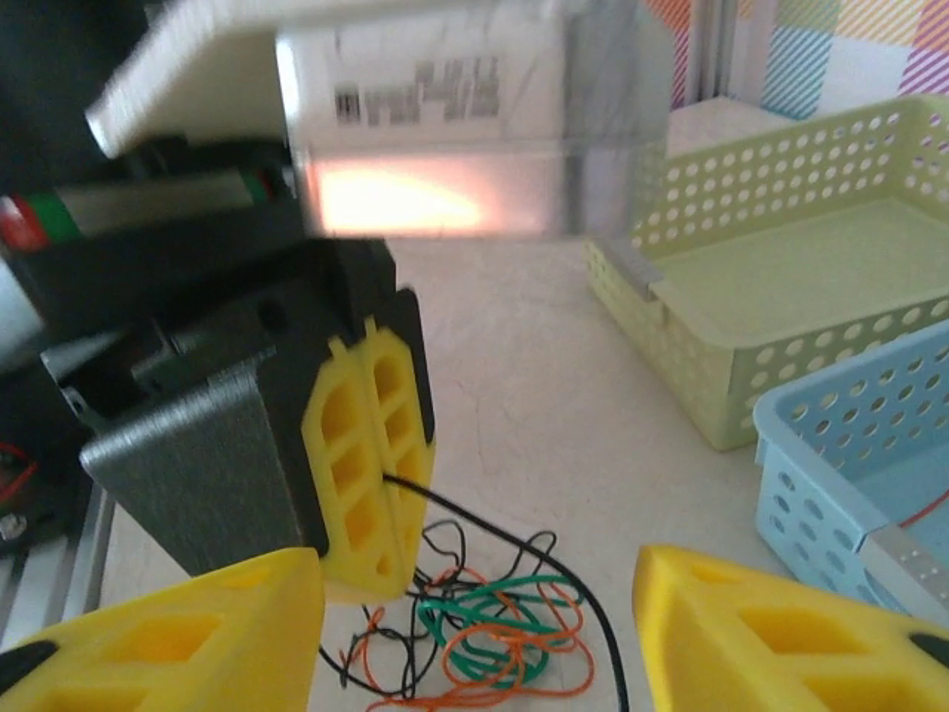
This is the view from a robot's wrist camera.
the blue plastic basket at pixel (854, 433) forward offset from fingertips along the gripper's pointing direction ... 15.3 cm
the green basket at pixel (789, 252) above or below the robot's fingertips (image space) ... Above
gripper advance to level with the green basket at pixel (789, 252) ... 36.3 cm
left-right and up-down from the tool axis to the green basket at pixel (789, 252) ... Right by 24.1 cm and down by 5.0 cm
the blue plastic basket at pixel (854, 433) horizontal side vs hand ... Right
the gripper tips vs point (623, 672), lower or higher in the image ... Higher
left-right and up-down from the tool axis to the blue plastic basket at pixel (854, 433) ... Right by 17.3 cm and down by 7.4 cm
